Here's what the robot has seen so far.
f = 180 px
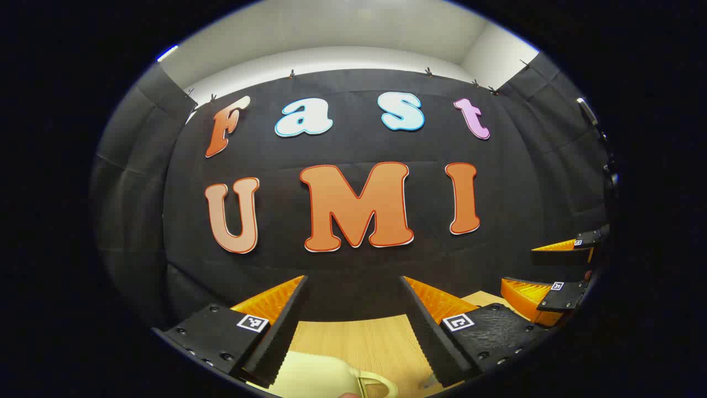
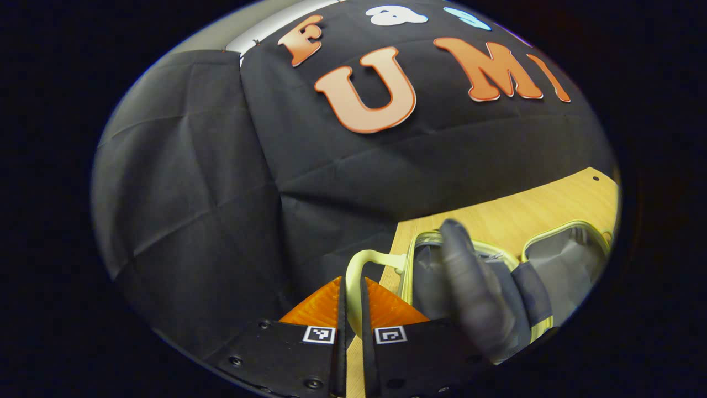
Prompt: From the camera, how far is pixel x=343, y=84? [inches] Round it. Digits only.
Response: 19

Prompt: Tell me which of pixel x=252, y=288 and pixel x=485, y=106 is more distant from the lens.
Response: pixel x=252, y=288

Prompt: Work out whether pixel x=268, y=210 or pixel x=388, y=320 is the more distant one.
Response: pixel x=268, y=210

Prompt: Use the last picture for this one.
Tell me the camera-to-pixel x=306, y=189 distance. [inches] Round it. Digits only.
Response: 30

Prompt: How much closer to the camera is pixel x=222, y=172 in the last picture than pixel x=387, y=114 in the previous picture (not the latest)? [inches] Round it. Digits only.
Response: 4

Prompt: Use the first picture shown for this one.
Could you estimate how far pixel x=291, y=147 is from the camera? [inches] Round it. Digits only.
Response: 24

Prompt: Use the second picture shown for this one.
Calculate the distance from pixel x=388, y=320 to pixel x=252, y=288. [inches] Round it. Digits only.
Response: 25

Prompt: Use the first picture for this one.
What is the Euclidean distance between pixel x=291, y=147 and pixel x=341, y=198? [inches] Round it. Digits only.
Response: 11

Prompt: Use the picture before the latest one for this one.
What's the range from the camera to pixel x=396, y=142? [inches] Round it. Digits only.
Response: 24

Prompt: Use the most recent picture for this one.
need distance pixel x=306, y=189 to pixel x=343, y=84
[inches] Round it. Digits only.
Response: 20

